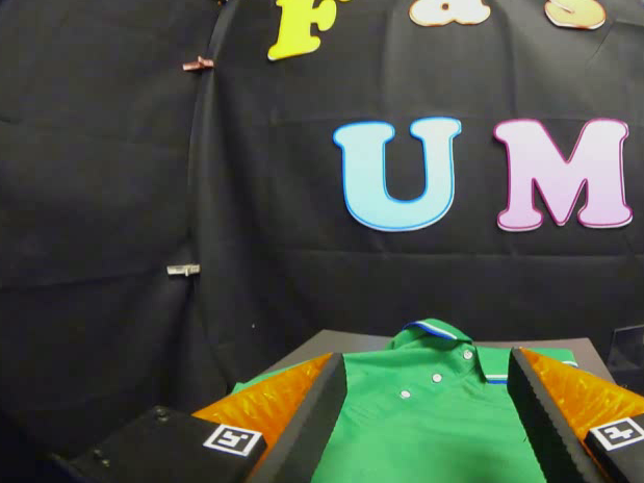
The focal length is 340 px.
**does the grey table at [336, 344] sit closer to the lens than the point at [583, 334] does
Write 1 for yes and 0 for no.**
1

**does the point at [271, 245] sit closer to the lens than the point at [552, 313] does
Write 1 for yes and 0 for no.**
0

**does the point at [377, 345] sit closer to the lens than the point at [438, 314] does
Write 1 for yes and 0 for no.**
1

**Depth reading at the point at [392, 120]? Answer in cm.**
approximately 81.7cm

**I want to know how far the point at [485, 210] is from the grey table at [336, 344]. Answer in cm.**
approximately 54.7cm

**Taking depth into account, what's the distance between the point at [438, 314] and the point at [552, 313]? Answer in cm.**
approximately 31.5cm

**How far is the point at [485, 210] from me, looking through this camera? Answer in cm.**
approximately 76.9cm

